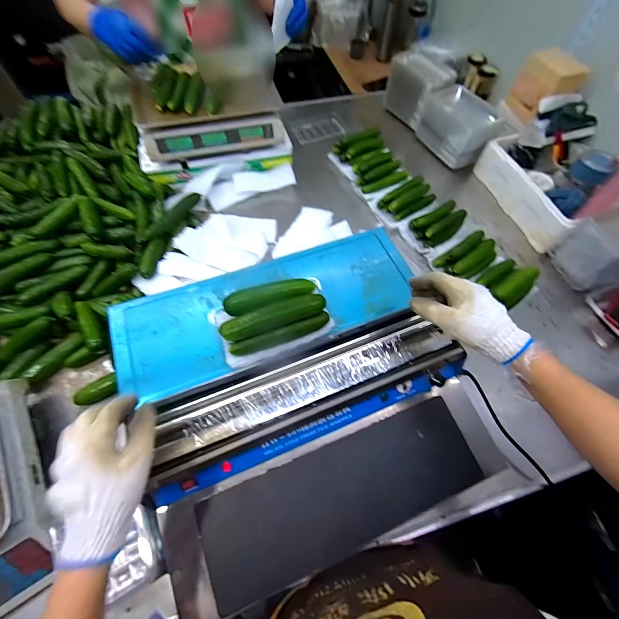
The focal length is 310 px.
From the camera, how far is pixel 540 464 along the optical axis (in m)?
0.542

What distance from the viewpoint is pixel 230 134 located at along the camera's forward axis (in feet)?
2.455

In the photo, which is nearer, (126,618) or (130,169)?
(126,618)

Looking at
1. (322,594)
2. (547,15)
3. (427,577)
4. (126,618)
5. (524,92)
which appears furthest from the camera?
(547,15)

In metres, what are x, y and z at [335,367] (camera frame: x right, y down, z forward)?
(0.038, 0.085, 0.448)

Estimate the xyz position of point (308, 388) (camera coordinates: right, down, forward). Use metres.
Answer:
(-0.002, 0.110, 0.431)

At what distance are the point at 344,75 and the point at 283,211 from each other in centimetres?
86.8

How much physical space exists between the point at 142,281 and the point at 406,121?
0.953 meters

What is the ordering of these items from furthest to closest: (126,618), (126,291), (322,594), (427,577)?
(126,291) > (126,618) > (322,594) > (427,577)

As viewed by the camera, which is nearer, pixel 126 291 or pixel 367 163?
pixel 126 291

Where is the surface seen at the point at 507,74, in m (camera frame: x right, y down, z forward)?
(0.736, -0.872, 1.144)

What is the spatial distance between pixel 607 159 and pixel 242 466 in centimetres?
101.4

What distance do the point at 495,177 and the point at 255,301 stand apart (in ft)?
2.642

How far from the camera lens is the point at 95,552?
10.08 inches

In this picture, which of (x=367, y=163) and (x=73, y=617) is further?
(x=367, y=163)

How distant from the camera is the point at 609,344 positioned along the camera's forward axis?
2.224 ft

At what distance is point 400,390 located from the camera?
1.595 ft

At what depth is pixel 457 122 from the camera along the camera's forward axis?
0.895 meters

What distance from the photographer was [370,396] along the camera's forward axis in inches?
18.41

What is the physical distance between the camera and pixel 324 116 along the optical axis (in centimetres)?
103.0

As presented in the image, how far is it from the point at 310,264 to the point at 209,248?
0.286m

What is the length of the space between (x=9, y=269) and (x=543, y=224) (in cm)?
120.0

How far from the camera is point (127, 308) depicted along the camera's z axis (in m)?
0.476
